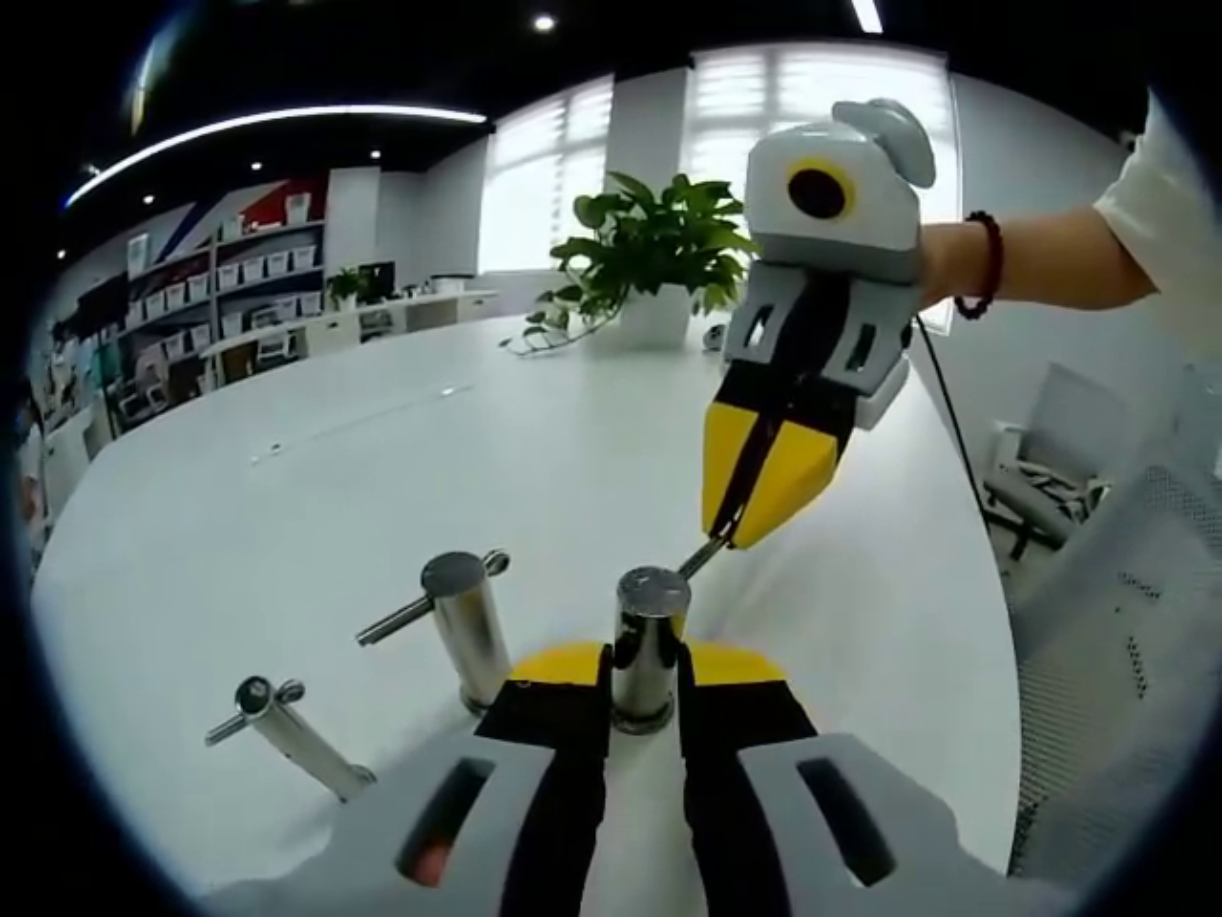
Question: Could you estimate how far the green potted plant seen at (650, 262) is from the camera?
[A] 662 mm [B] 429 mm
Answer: [A] 662 mm

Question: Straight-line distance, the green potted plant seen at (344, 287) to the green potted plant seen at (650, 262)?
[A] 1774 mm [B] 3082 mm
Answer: [B] 3082 mm

